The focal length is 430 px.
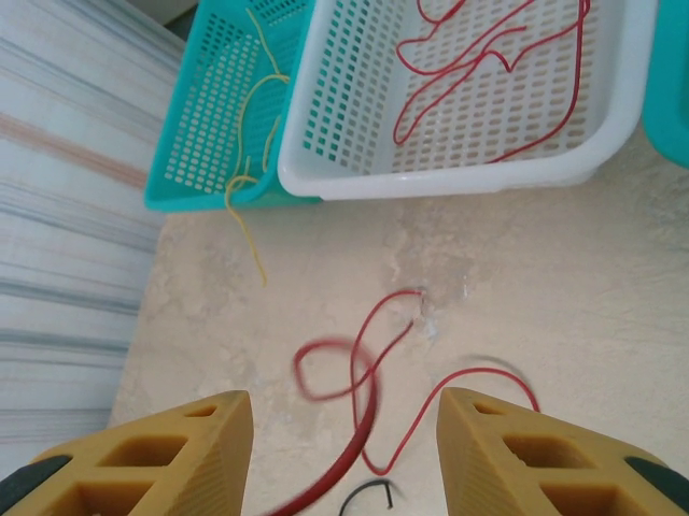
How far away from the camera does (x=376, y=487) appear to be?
1.145ft

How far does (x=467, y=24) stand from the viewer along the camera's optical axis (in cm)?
40.3

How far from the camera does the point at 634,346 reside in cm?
26.2

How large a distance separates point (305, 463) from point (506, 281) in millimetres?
254

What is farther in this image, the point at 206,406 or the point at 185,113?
the point at 185,113

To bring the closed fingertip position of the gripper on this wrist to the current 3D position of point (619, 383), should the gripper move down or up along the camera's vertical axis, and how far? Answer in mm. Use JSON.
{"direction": "down", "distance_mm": 46}

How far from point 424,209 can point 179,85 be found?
0.391 metres

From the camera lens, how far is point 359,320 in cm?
40.5

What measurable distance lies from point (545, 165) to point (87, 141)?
28.38 inches

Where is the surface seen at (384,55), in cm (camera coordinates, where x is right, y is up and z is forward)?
(4.4, 20.5, 43.2)

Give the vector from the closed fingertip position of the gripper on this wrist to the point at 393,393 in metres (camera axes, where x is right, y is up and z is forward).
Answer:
(0.043, -0.084, 0.267)

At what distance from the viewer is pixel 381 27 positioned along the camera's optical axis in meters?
0.430

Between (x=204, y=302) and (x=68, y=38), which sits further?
(x=68, y=38)

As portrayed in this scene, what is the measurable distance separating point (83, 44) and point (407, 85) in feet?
1.873

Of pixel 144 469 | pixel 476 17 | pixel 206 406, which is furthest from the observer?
pixel 476 17

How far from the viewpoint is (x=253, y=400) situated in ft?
1.541

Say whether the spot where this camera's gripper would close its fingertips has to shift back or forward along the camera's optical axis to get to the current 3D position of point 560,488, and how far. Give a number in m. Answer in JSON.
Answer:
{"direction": "back", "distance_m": 0.035}

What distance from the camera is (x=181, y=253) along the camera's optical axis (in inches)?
25.93

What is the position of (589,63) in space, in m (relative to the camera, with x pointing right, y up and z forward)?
(0.188, 0.145, 0.319)

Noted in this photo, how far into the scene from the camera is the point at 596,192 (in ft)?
0.979

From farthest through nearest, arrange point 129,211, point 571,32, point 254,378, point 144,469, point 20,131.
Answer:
point 129,211 > point 20,131 > point 254,378 > point 571,32 > point 144,469

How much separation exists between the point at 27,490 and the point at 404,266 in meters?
0.346

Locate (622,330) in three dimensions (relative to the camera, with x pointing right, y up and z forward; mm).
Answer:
(179, -48, 268)

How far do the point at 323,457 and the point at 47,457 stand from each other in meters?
0.362

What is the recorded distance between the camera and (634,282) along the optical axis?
0.271 meters

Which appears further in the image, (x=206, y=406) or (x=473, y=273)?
(x=473, y=273)

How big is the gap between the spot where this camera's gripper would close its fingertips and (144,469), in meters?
0.044
